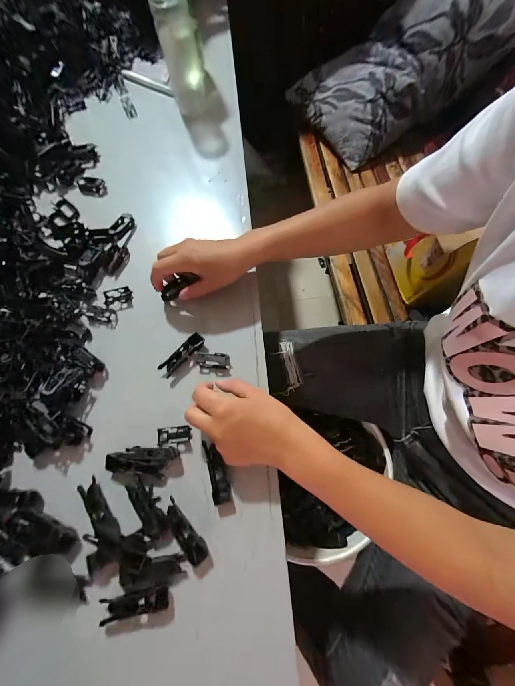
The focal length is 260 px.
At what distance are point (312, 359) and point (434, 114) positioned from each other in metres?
0.809

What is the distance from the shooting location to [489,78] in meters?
0.657

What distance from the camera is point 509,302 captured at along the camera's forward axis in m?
0.199

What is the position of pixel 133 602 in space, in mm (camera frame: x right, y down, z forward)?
(-120, 250, 251)

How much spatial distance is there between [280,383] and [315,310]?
0.603 metres

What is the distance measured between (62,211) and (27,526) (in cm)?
45.2

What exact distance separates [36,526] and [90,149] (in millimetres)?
593

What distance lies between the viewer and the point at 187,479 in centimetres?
29.3

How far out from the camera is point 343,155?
75.8 cm

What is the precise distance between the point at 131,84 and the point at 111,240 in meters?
0.418

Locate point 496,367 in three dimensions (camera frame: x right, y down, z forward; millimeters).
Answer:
(205, 21, 223)

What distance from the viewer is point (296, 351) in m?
0.452

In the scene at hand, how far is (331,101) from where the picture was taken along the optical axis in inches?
29.80

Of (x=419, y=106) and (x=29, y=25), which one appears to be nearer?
(x=29, y=25)

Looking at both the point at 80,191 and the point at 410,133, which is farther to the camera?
the point at 410,133

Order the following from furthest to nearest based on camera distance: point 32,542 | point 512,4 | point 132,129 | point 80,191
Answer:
point 512,4 > point 132,129 > point 80,191 > point 32,542

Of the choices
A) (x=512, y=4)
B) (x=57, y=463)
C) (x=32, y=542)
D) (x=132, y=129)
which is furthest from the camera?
(x=512, y=4)

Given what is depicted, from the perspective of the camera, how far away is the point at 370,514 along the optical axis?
23.7 centimetres

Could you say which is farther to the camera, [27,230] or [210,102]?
[210,102]

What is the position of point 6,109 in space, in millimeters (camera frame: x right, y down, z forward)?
(-444, -413, 461)

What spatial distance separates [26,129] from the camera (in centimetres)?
47.9

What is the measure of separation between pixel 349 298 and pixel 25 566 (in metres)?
0.694

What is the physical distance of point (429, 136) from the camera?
74.6 centimetres
